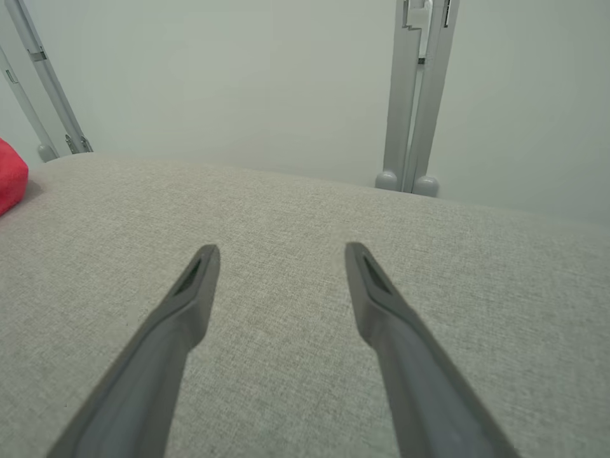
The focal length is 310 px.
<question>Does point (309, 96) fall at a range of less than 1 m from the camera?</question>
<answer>Yes</answer>
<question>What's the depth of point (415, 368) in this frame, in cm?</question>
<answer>7.1 cm</answer>
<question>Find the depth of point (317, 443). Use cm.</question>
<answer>12.9 cm</answer>
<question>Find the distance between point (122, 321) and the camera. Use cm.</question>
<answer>18.0 cm</answer>
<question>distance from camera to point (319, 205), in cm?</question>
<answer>27.8 cm</answer>
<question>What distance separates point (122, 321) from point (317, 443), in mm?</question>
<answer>130 mm</answer>
